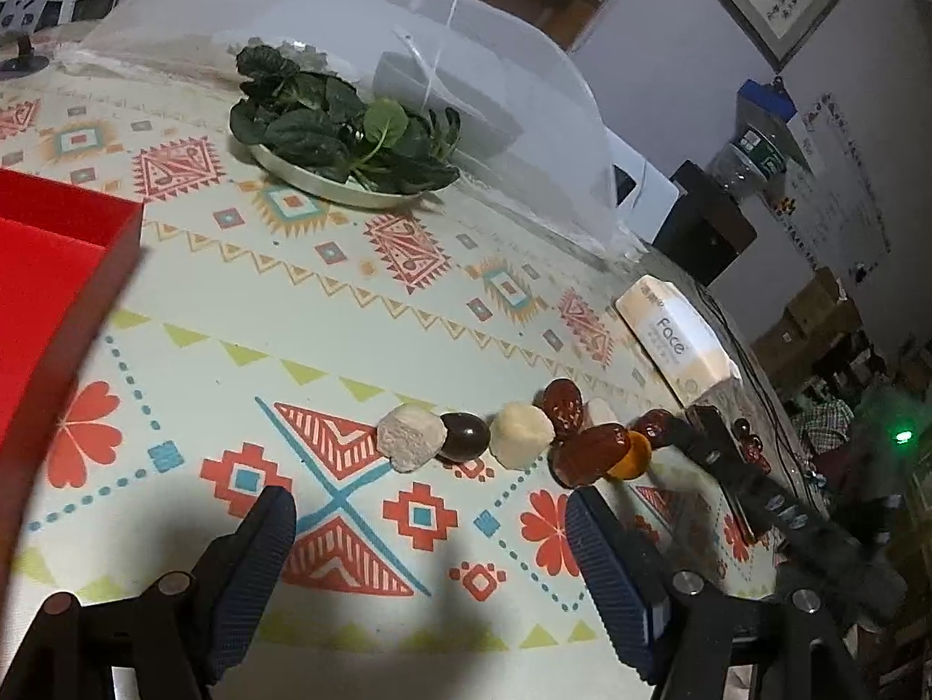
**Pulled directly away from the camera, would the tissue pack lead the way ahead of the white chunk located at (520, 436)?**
Yes

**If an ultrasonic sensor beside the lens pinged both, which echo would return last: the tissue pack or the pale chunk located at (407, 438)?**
The tissue pack

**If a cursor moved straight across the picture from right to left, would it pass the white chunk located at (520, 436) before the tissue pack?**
No

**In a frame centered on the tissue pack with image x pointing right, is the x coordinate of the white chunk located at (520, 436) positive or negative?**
Negative

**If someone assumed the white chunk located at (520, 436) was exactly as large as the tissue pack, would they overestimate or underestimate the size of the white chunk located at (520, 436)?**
Overestimate

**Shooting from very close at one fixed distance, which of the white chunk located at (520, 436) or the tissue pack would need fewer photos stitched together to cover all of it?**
The white chunk

